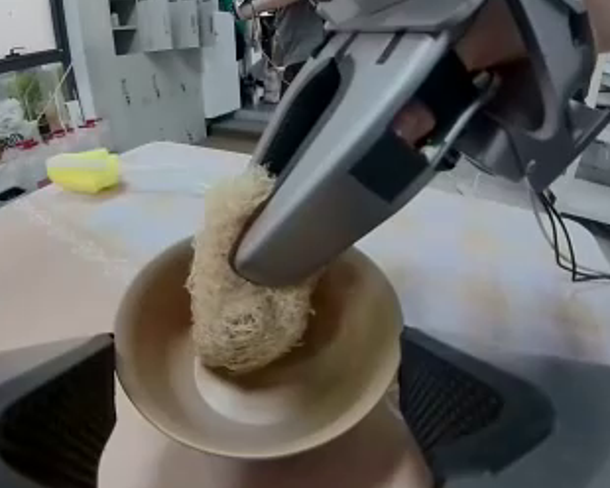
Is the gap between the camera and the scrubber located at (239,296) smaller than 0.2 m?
Yes.
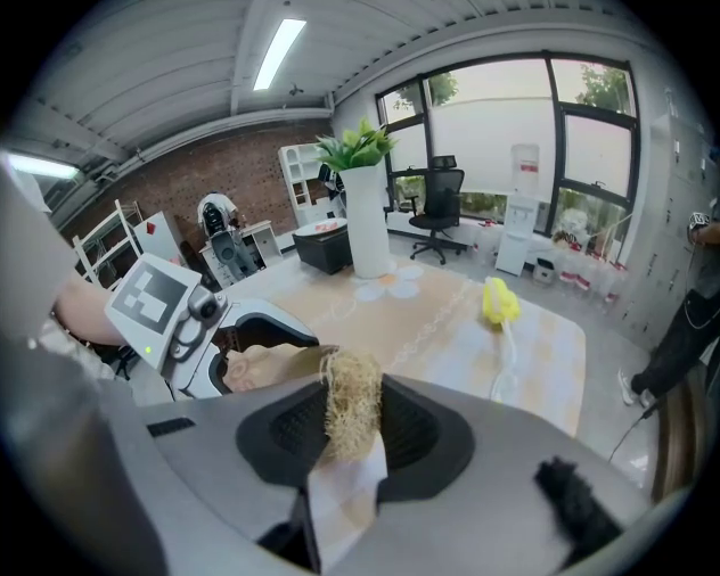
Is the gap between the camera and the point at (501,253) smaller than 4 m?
Yes.
